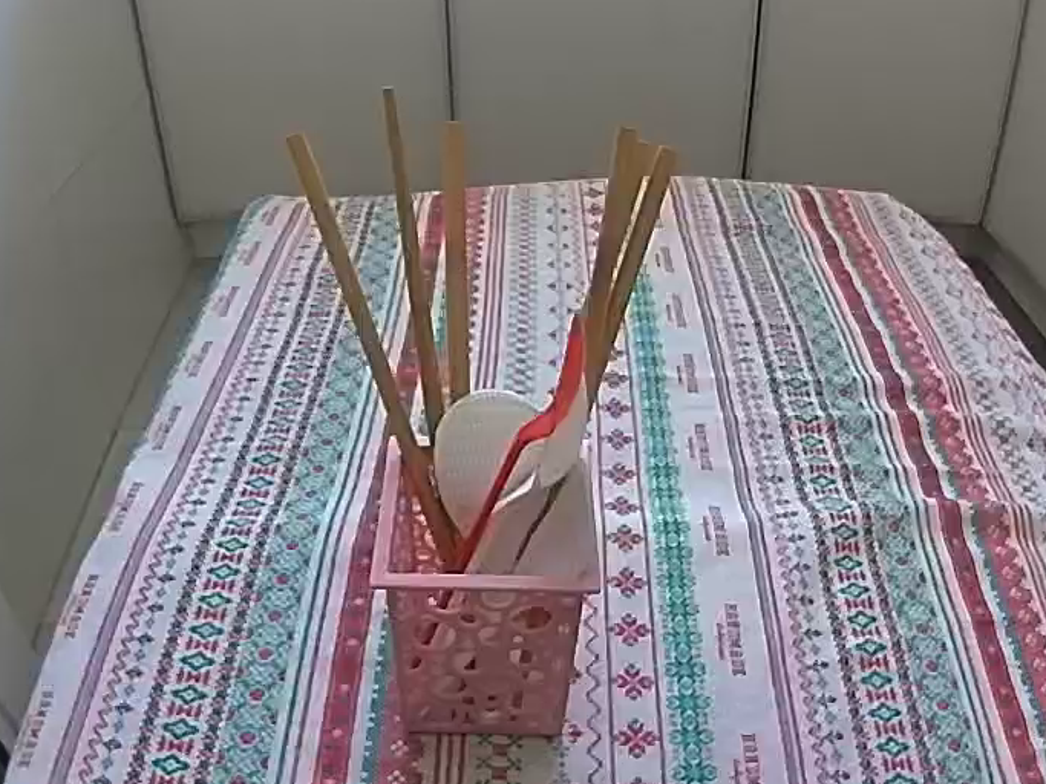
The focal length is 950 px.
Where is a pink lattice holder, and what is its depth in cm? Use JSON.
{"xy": [486, 651], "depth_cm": 34.6}
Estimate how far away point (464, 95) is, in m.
1.138
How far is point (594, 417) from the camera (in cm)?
54.1
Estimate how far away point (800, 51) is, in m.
1.048
